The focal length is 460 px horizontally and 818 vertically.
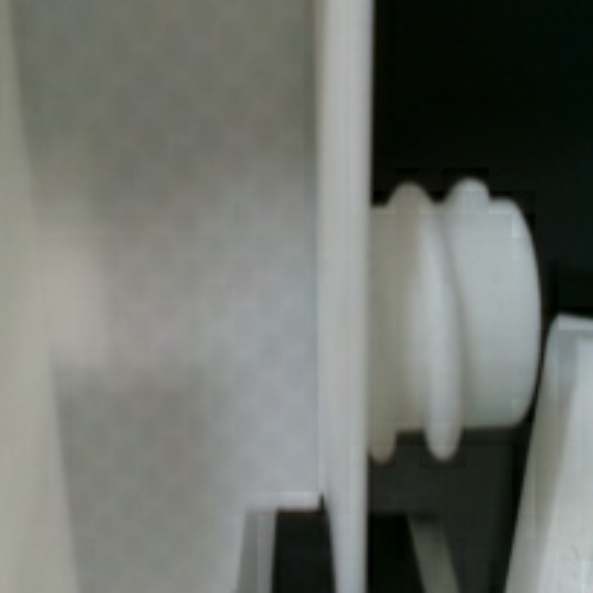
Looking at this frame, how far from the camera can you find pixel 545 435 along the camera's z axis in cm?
10.6

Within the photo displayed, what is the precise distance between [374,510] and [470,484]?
24mm

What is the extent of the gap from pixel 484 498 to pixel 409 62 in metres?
0.064

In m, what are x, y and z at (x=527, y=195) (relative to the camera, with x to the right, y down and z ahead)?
(0.052, -0.013, 0.102)

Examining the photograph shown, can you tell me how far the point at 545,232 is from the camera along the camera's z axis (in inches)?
4.07

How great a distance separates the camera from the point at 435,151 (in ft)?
0.328

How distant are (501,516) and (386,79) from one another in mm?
69

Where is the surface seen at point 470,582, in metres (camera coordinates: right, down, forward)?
(0.046, 0.042, 0.119)

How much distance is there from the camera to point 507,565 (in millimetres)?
119

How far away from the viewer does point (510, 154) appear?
0.101m

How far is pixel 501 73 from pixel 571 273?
0.032 metres

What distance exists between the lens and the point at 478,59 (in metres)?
0.097

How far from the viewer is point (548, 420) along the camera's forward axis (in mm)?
106

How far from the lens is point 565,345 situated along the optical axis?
0.334ft

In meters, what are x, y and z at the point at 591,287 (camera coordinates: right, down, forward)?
(0.069, -0.001, 0.106)

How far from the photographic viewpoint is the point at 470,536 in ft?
0.383
